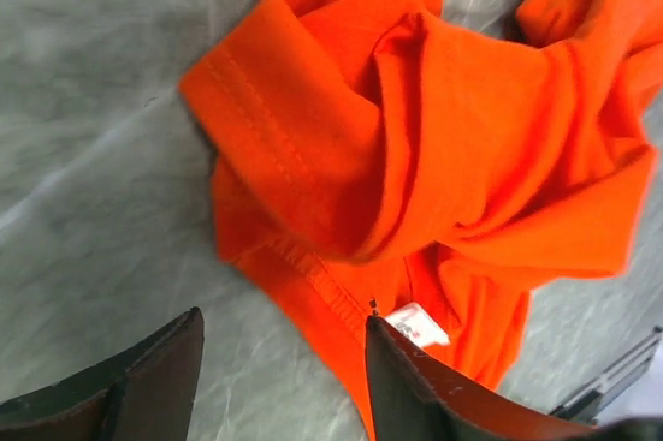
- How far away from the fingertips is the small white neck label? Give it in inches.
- I estimate 3 in.
